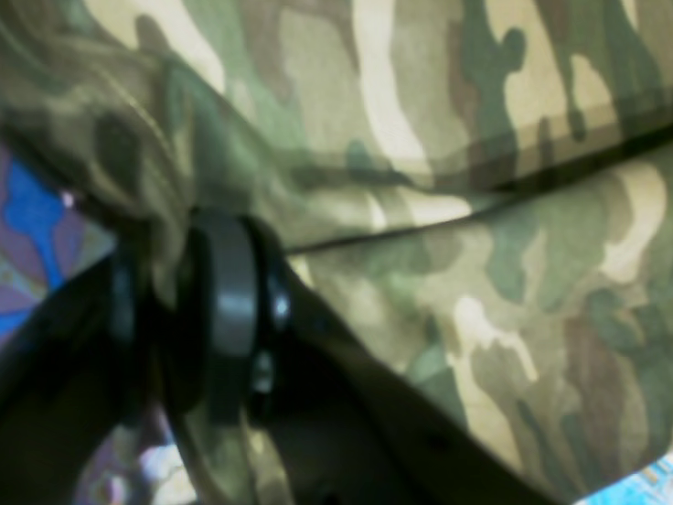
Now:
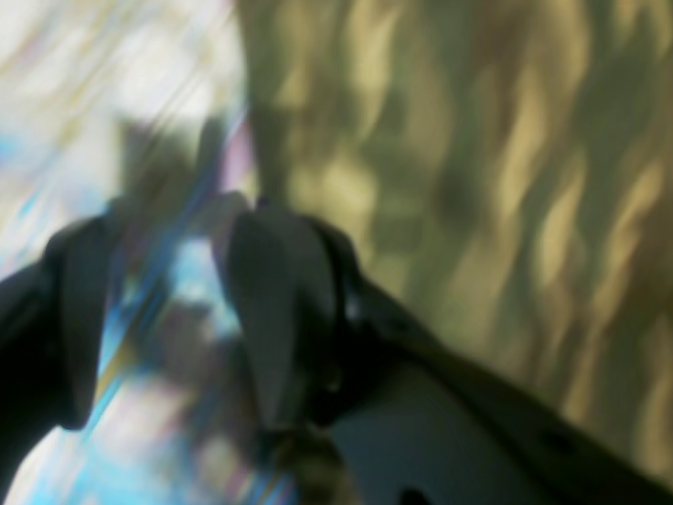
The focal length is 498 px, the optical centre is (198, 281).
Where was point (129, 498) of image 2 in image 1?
out of view
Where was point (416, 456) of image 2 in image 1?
on the gripper
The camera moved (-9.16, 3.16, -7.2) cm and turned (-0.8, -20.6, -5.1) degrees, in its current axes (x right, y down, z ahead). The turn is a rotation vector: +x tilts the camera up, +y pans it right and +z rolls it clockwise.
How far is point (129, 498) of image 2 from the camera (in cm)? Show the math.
Match in image 1: out of view, so can't triangulate
Estimated depth ≈ 19.8 cm
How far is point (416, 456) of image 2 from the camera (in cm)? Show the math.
Match in image 1: it moves with the camera, so can't triangulate
Estimated depth ≈ 7.5 cm
